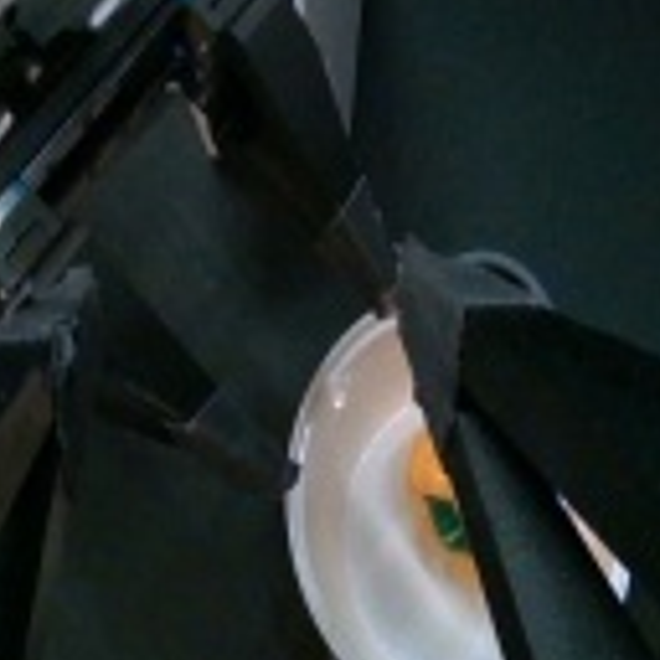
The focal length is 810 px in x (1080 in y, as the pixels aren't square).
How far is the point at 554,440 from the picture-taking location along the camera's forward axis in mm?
101

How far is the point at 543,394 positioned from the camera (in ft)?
0.334

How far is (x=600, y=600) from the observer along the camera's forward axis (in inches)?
4.65

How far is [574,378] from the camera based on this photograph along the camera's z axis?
0.101 metres

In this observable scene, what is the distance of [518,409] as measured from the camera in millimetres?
109

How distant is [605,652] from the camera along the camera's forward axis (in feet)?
0.376

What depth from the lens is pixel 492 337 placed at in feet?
0.374
